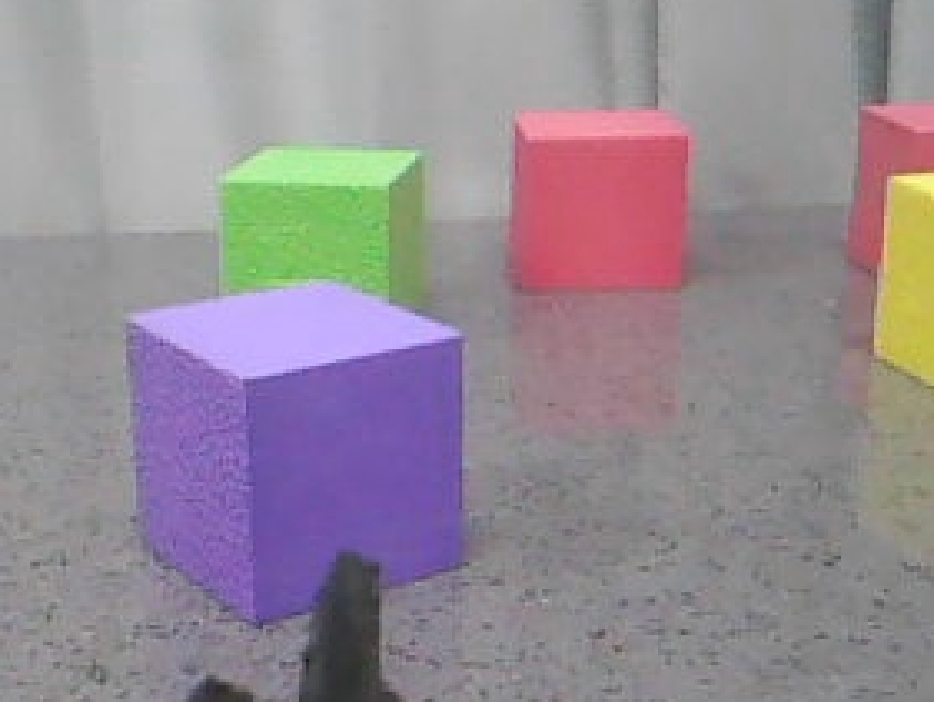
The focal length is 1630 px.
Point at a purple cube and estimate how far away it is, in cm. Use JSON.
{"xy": [297, 410], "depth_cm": 35.9}
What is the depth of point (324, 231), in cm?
55.2
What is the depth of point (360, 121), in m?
0.75
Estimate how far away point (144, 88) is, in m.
0.74
